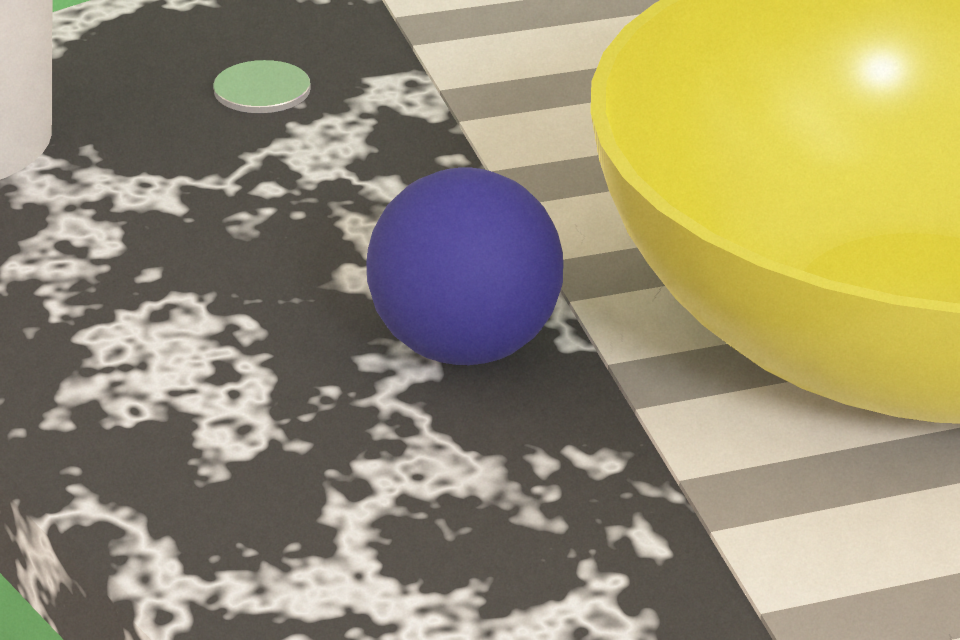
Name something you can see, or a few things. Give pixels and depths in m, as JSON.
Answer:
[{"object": "ball", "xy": [465, 266], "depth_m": 0.473}]

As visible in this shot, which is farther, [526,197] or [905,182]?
[905,182]

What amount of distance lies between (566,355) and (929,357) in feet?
0.307

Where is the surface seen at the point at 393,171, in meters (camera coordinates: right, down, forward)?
(-0.020, -0.034, 0.563)

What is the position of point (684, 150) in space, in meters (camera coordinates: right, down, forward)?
(0.044, -0.036, 0.523)

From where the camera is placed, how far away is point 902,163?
544 millimetres

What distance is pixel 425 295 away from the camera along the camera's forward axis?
47.6 centimetres

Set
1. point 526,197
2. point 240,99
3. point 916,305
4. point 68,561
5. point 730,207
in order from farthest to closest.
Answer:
point 240,99
point 730,207
point 526,197
point 68,561
point 916,305

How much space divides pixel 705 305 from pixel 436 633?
8.1 centimetres

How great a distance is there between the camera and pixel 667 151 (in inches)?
20.38

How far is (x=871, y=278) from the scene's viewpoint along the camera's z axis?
20.37 inches

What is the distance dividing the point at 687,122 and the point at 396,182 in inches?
2.86

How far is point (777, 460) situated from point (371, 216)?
12.2 centimetres

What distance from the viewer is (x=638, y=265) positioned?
528 mm

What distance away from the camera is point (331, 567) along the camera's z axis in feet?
1.464

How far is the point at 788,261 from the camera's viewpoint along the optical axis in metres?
0.522

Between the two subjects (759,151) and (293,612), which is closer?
(293,612)

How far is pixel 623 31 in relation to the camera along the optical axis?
0.508m
